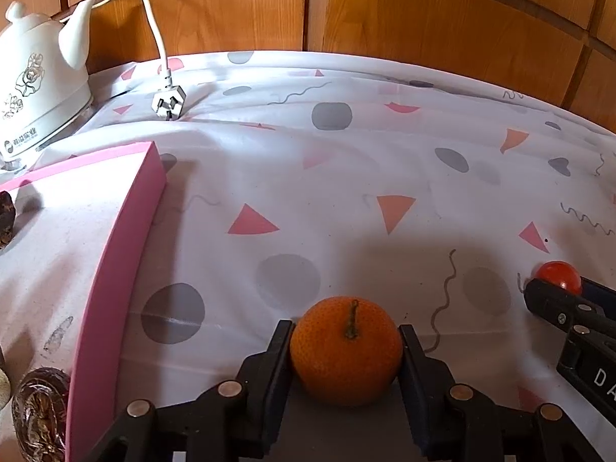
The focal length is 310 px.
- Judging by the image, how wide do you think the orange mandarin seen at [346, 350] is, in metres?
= 0.036
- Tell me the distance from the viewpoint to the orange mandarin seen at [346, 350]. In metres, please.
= 0.091
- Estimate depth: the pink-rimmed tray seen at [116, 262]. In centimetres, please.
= 10.4
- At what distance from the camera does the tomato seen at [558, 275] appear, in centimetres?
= 14.1
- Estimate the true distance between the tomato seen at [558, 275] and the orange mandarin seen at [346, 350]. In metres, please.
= 0.129
